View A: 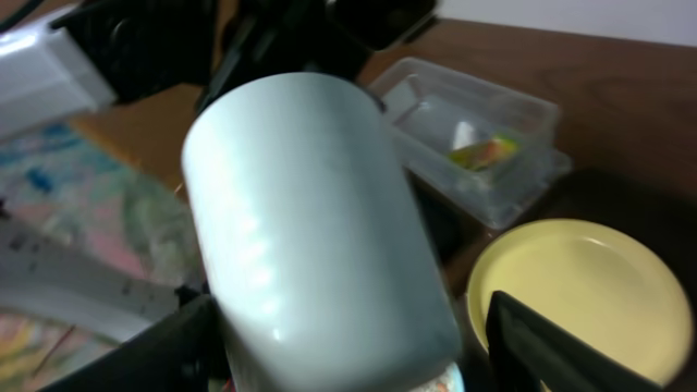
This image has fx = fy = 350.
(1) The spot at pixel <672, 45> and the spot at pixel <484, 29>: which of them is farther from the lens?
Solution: spot at pixel <484, 29>
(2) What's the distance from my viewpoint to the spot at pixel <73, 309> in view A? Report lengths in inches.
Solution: 13.6
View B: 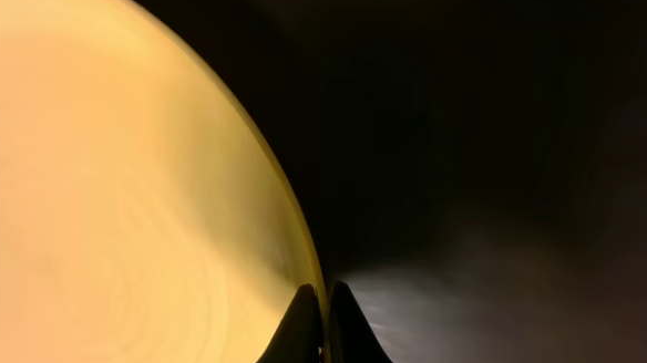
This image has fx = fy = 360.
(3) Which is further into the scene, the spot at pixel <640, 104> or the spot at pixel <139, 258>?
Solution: spot at pixel <139, 258>
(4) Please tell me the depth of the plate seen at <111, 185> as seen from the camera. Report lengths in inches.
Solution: 4.4
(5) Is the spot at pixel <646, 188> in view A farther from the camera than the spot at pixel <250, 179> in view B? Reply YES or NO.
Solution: YES
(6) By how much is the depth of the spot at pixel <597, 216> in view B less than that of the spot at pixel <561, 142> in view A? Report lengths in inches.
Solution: 15.3
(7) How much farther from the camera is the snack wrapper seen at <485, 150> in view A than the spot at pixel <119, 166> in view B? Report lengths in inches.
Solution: 15.7
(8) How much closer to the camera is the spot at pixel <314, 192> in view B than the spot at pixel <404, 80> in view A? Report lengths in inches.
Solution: 21.0
